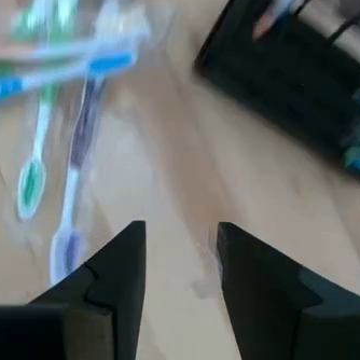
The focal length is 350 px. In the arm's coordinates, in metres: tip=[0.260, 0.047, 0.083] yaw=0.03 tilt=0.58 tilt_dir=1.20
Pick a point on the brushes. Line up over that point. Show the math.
Brushes: pixel (37, 143)
Spot straight below the gripper: (125, 236)
Gap right in the image: about -0.051 m
Gap up in the image: about 0.053 m
Image right, in the arm's axes = (cos(yaw), sin(yaw)) = (cos(0.03), sin(0.03)) = (1.000, 0.030)
Image up, in the arm's axes = (-sin(yaw), cos(yaw)) = (-0.030, 1.000)
Move = gap right * image right + gap up * image up = -0.051 * (1.000, 0.030) + 0.053 * (-0.030, 1.000) = (-0.053, 0.051) m
New position = tip + move = (0.260, 0.047) + (-0.053, 0.051) = (0.207, 0.098) m
Distance to move = sqrt((-0.053)^2 + 0.051^2) = 0.074 m
Lined up before the move (within 0.02 m)? 0.074 >= 0.02, so no
